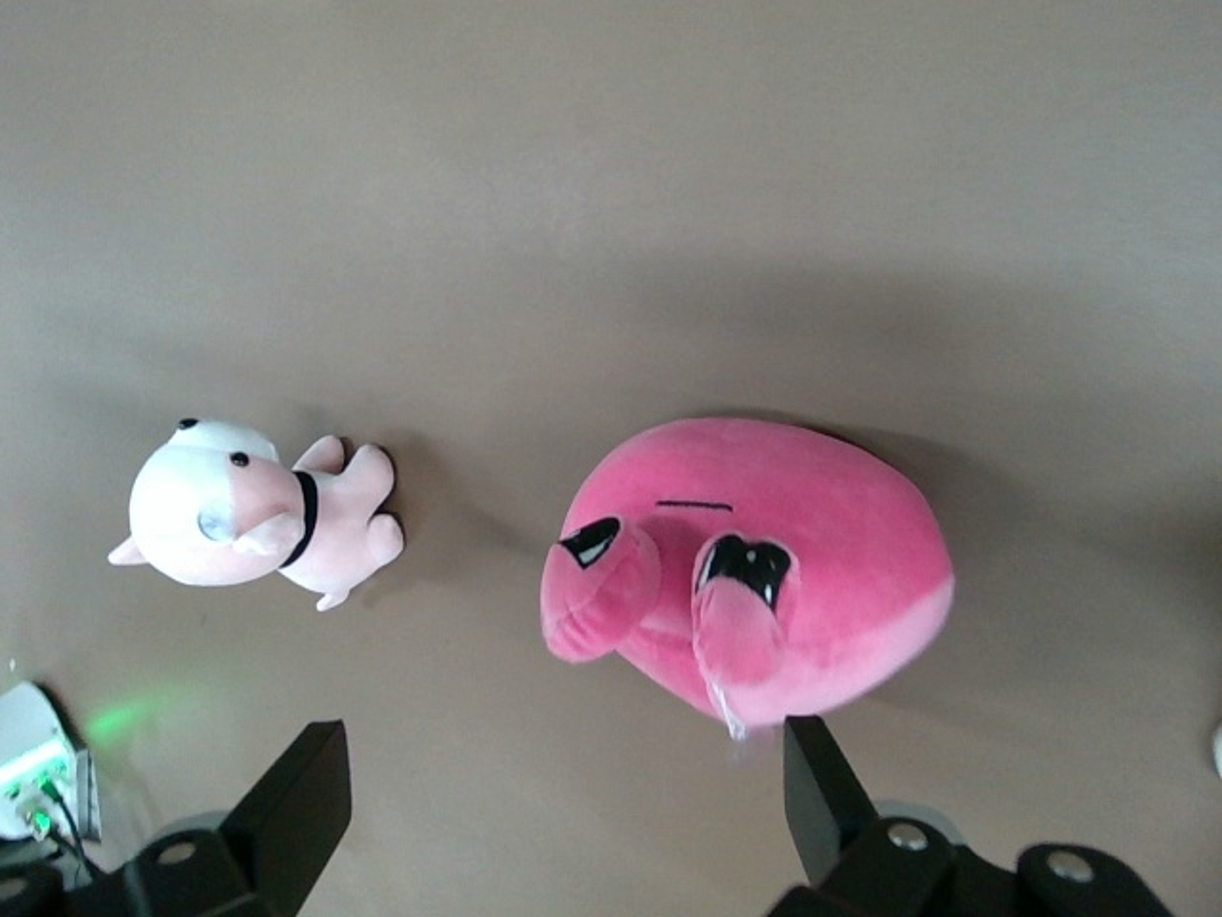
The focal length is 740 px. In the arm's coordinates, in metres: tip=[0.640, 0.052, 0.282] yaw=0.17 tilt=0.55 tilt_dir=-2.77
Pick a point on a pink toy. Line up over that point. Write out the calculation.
Pink toy: pixel (764, 574)
Going straight down, the gripper lands at: (740, 578)
Offset right in the picture ≈ 0.005 m
Offset up in the picture ≈ -0.001 m
Picture right, in the arm's axes = (cos(yaw), sin(yaw)) = (cos(0.17), sin(0.17)) = (0.986, 0.169)
Picture up, in the arm's axes = (-sin(yaw), cos(yaw)) = (-0.169, 0.986)
Move = offset right × picture right + offset up × picture up = 0.005 × (0.986, 0.169) + (-0.001) × (-0.169, 0.986) = (0.005, 0.000) m
Target = tip + move = (0.640, 0.052) + (0.005, 0.000) = (0.645, 0.052) m
Distance to move = √(0.005² + 0.000²) = 0.005 m
Lined up already (within 0.02 m)? 0.005 < 0.02, so yes
